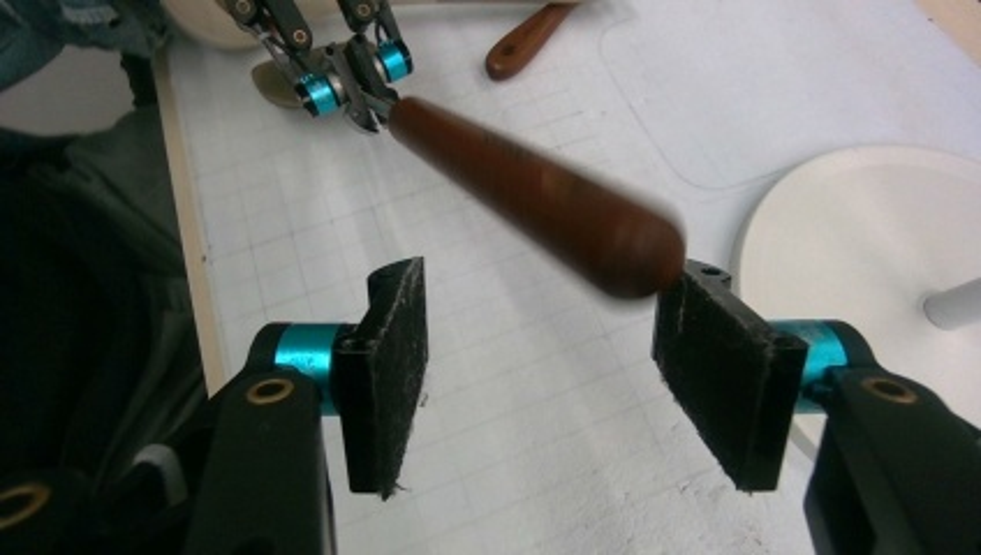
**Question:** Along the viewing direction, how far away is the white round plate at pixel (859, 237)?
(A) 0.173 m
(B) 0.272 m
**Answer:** (B) 0.272 m

